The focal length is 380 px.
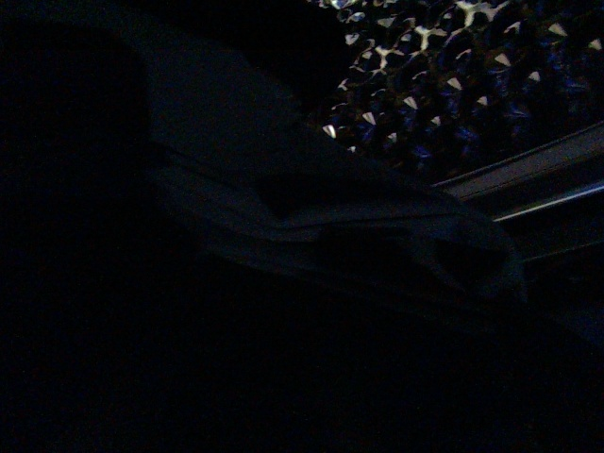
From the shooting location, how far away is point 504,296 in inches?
3.95

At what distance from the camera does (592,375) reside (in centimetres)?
6.5

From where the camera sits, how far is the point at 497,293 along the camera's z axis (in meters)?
0.102

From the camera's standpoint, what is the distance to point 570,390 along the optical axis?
7.0 centimetres

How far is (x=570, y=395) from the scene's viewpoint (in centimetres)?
7.0

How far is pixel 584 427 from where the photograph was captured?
0.217 ft
